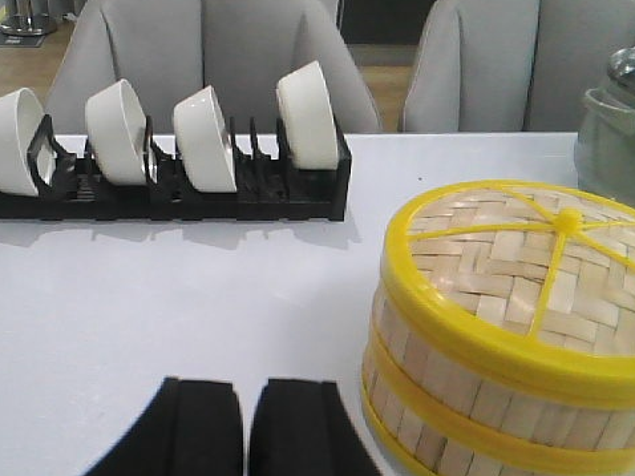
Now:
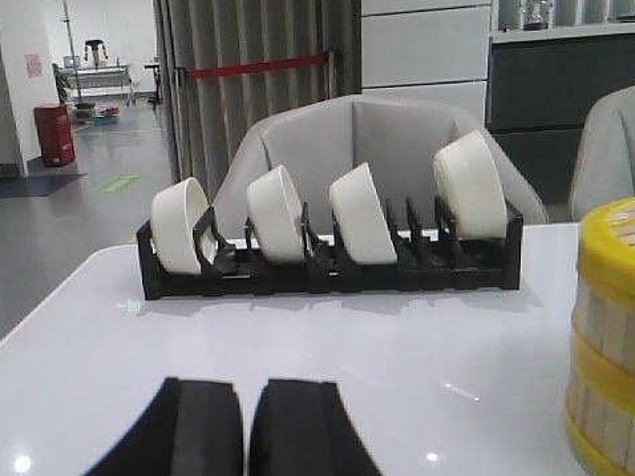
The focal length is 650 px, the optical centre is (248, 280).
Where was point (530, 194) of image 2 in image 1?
[367, 99]
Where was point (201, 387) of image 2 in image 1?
on the gripper
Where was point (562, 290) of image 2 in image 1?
[380, 222]
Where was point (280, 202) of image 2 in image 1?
[121, 126]
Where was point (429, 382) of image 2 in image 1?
[256, 333]
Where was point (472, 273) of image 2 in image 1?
[304, 205]
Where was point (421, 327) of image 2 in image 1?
[254, 266]
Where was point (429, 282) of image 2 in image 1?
[266, 211]
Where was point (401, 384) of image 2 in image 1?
[231, 337]
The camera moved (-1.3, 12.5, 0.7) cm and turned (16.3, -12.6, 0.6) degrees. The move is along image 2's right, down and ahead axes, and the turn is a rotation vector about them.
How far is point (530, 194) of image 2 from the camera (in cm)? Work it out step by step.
Match in image 1: (367, 99)
Lens distortion: small
Corrected for the turn = (367, 99) rotated by (-16.3, 12.6, -0.6) degrees = (515, 282)
Disparity in y = 282 - 194 = 88 px
Pixels from centre = 282 - 280 = 2 px
Depth = (focal length * move down - pixels from centre * move ahead) / disparity = (650 * 12.5 - 2 * 0.7) / 88 = (8125 - 1.4) / 88 = 8123.6 / 88 = 92.3 cm
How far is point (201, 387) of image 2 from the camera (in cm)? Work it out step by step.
Match in image 1: it moves with the camera, so can't triangulate
Estimated depth: about 10.9 cm
